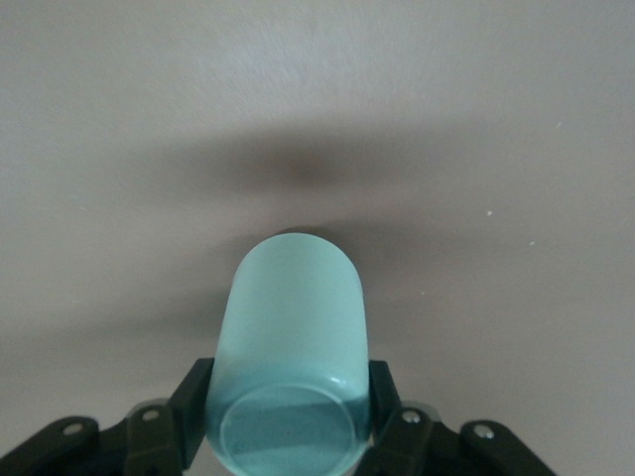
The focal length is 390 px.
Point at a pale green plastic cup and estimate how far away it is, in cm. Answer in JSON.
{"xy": [288, 409], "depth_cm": 12.6}
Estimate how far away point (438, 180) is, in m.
0.201
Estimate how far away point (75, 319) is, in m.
0.222
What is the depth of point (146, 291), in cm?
21.7
